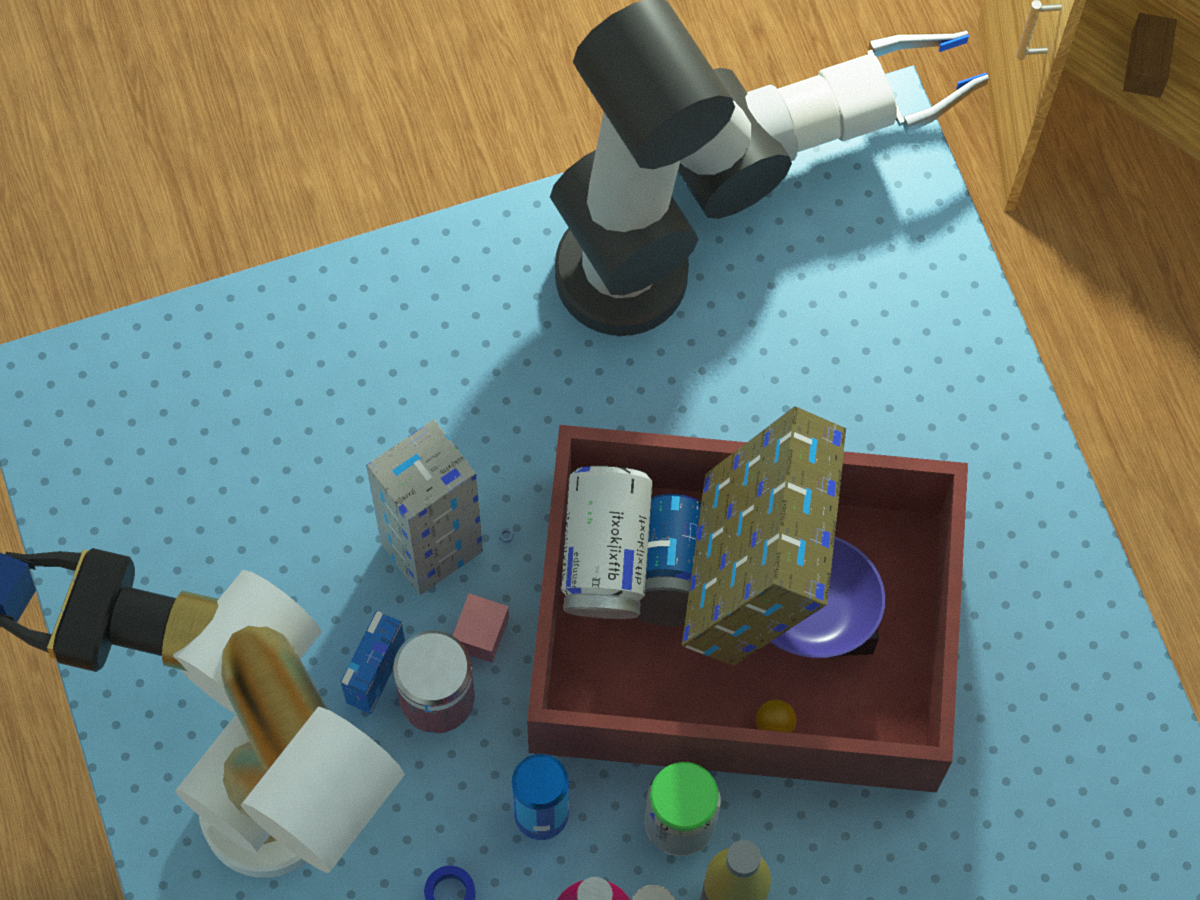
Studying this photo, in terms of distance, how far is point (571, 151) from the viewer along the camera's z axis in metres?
3.705

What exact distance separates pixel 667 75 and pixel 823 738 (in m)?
0.636

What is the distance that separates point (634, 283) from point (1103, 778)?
2.202ft

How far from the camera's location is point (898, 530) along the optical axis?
284.0cm

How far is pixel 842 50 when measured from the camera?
3.763 m

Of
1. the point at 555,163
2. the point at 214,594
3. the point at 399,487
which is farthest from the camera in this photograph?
the point at 555,163

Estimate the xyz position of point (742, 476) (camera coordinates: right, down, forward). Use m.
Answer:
(0.135, 0.025, 2.677)

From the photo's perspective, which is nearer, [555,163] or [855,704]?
[855,704]

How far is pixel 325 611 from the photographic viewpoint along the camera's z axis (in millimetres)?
2806

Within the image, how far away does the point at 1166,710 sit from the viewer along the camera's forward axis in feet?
9.117

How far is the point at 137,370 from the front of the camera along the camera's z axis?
289.6cm

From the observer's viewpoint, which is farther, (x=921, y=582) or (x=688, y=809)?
(x=921, y=582)

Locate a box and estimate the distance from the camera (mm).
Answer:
(765,537), 2582 mm

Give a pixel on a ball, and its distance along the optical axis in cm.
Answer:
(776, 717), 272.8 cm

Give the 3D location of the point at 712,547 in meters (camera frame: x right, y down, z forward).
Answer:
(0.107, 0.093, 2.679)

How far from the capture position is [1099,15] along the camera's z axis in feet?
12.356

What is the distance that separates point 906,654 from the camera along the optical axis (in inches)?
109.98

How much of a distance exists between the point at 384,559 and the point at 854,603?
1.551ft

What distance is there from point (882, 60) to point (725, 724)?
1293mm
